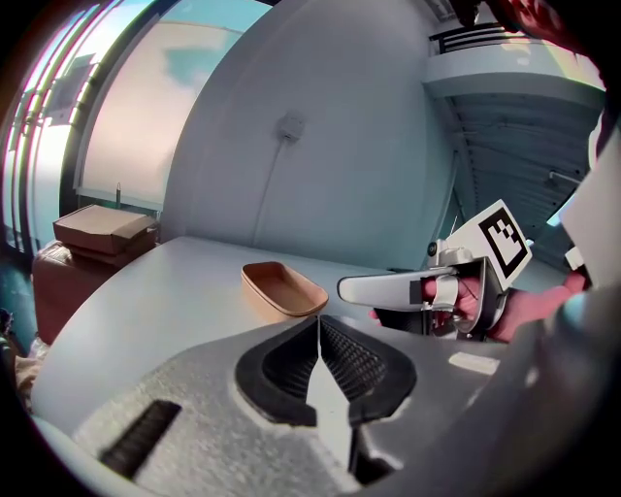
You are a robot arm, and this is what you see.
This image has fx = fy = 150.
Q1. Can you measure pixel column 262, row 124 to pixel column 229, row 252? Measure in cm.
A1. 48.2 centimetres

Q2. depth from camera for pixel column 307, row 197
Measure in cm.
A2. 61.5 centimetres

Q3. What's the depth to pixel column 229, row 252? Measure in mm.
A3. 440 millimetres

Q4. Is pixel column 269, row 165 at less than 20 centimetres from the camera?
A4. no

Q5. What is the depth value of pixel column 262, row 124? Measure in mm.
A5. 433 millimetres

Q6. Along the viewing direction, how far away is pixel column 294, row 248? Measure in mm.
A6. 669 millimetres

